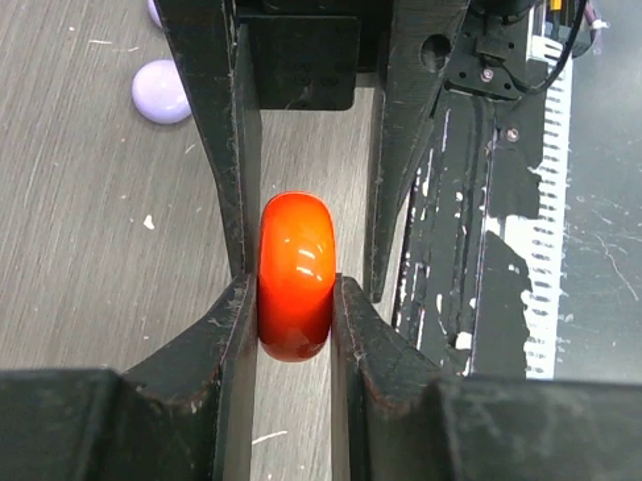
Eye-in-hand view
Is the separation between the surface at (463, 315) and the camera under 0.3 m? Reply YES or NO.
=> NO
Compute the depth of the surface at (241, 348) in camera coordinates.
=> 0.108 m
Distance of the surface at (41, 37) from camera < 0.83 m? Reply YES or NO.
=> YES
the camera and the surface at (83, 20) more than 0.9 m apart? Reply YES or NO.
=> NO
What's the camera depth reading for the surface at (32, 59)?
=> 0.383 m
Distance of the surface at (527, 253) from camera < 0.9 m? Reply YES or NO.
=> YES
